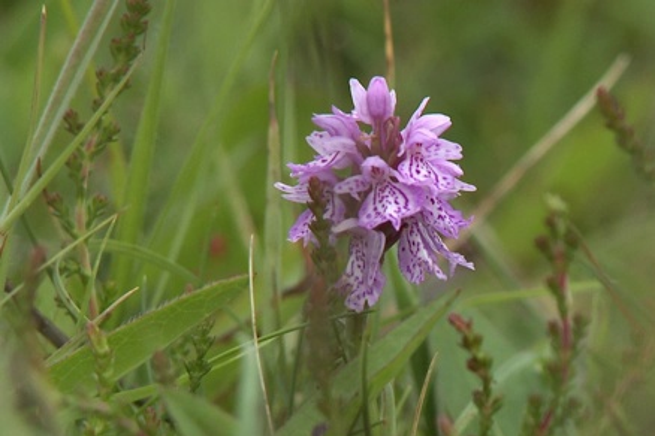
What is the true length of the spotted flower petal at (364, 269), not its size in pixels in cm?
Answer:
1.3cm
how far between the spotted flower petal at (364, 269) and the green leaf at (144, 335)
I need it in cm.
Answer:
3.9cm
